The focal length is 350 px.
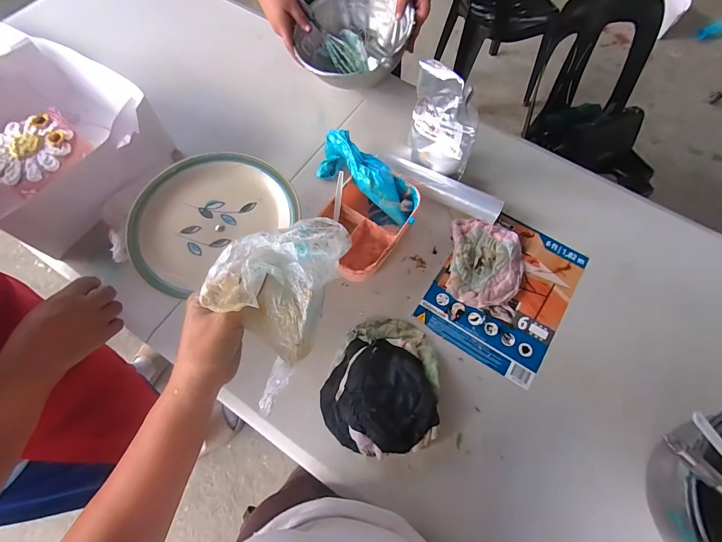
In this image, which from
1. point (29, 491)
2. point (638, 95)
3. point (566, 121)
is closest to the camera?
point (29, 491)

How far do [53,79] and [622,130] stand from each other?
155.7cm

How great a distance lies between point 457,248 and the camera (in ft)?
2.122

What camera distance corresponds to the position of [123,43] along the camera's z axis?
1.076 m

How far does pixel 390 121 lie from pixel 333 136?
207 mm

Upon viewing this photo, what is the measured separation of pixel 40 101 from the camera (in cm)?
77.8

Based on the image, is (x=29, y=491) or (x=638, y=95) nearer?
(x=29, y=491)

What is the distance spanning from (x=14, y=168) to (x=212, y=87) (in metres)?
0.734

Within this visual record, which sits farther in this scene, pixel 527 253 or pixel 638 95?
pixel 638 95

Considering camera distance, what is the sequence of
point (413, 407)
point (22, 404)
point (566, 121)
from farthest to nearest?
point (566, 121)
point (413, 407)
point (22, 404)

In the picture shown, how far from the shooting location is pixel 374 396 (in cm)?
52.3

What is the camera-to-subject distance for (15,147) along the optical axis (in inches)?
25.32

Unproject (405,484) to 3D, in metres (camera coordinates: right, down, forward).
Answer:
(0.066, 0.314, 0.518)

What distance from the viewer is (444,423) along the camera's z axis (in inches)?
21.75

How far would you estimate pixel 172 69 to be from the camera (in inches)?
44.88

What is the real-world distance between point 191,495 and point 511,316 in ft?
4.025

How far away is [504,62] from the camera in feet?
6.685

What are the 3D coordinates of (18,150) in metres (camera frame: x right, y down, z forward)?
(-0.620, -0.218, 0.639)

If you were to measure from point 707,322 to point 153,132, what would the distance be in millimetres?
1056

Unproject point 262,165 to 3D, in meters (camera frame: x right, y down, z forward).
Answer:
(-0.171, -0.183, 0.614)

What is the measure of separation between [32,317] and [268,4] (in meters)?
0.694

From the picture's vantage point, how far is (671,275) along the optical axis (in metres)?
0.624

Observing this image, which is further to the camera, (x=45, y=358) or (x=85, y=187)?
(x=85, y=187)
